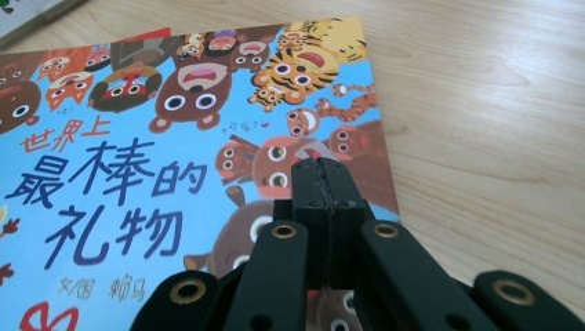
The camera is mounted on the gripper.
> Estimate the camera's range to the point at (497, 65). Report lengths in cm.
Close to 17.8 centimeters.
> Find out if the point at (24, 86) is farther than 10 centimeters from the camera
Yes.
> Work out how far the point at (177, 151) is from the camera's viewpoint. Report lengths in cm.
14.5 centimeters.
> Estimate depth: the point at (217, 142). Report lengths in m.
0.145 meters, roughly.
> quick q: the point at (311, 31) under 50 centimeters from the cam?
Yes.
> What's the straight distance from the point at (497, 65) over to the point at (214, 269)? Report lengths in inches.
Looks like 7.6 inches.
